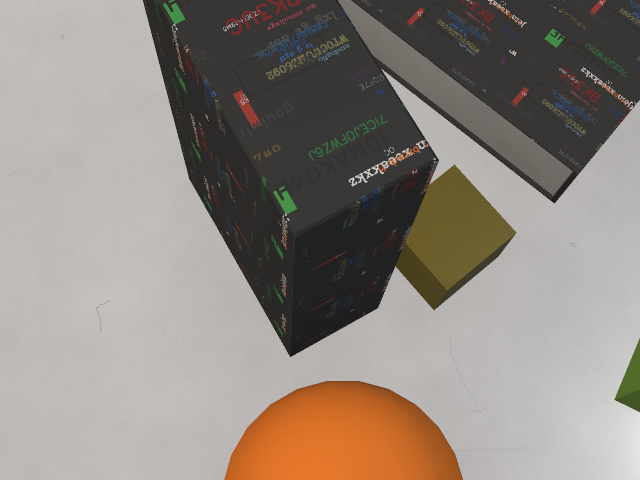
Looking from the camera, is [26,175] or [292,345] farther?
[26,175]

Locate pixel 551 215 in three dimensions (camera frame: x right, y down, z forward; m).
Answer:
(0.094, -0.010, 0.423)

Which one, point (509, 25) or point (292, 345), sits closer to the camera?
point (292, 345)

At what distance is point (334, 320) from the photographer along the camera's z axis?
38.0 centimetres

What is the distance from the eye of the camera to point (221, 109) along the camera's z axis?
25.0 cm

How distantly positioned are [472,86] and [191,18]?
0.551ft

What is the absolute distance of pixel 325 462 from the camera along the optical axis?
320 millimetres

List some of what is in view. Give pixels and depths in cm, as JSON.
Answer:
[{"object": "block", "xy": [451, 238], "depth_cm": 38.3}]

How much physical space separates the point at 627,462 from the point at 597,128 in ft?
0.418

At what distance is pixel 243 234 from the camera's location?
1.114 feet

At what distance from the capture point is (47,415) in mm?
394

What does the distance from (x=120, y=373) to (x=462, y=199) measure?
0.146m

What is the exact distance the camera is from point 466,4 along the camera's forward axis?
40.8 centimetres

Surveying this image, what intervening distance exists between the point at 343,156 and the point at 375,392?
4.74 inches

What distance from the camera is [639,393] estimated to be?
379mm

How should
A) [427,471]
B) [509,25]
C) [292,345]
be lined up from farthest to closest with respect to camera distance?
1. [509,25]
2. [292,345]
3. [427,471]

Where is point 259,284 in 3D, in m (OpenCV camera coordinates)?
(-0.022, 0.016, 0.372)

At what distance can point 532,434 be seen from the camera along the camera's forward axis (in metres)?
0.398
